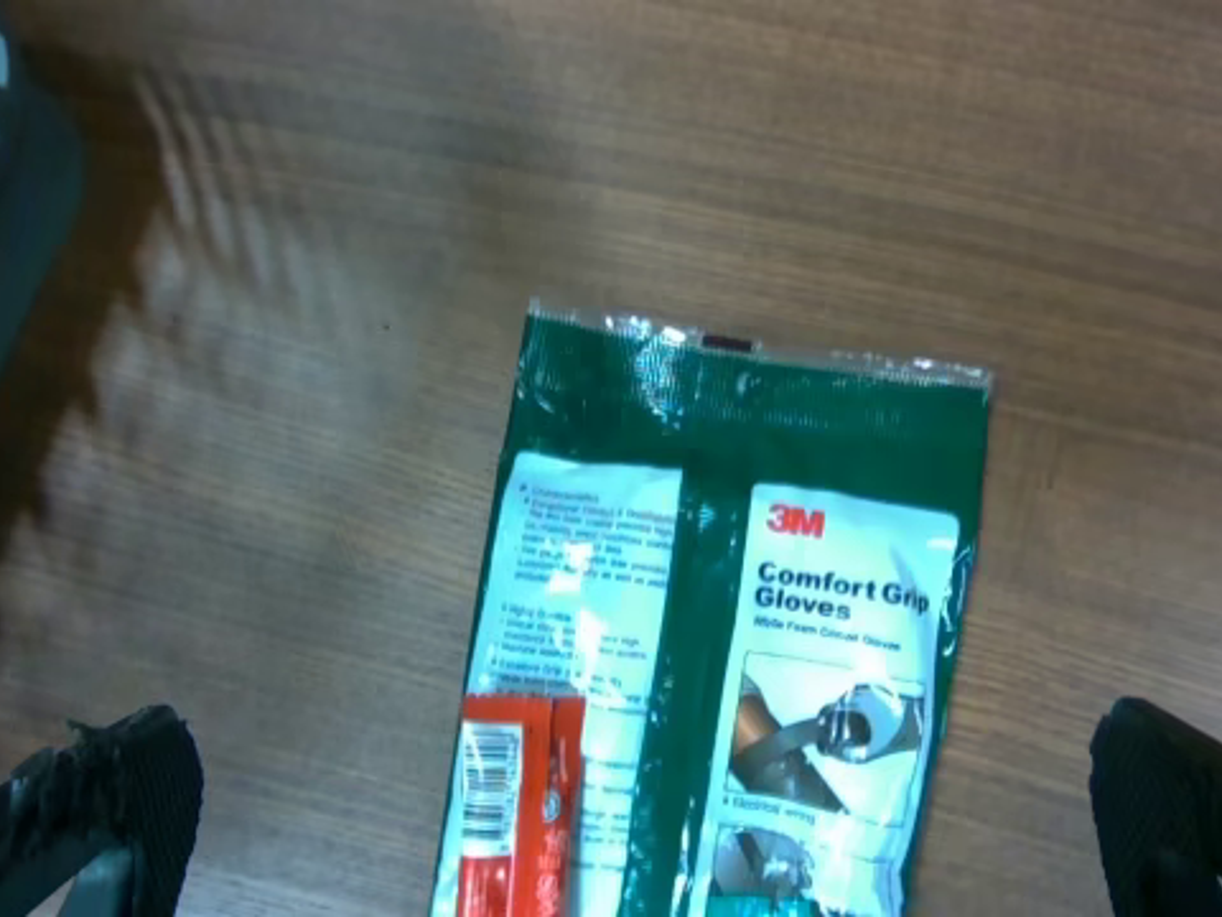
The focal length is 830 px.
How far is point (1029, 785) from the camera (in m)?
0.234
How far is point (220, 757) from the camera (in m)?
0.242
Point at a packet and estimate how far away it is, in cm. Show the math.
Location: (726, 576)
Edges: (480, 598), (954, 665)
Span in pixels = sqrt((954 - 480)**2 + (665 - 598)**2) = 479 px
Physical span ~ 13.6 cm
Distance = focal length * physical span / span in pixels = 830 * 13.6 / 479 = 23.6 cm
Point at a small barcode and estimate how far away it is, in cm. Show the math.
Location: (490, 739)
Edges: (491, 724), (491, 857)
Span in pixels = 857 - 724 = 133 px
Physical span ~ 3.3 cm
Distance = focal length * physical span / span in pixels = 830 * 3.3 / 133 = 20.6 cm
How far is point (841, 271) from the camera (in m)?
0.259
